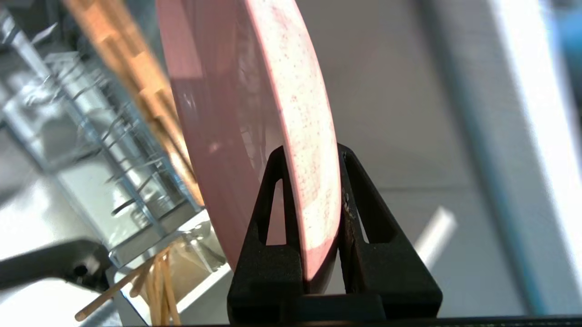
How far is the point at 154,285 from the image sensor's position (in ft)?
1.074

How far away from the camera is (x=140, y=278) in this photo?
337mm

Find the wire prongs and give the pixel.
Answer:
(122,150)

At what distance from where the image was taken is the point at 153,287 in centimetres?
32.6
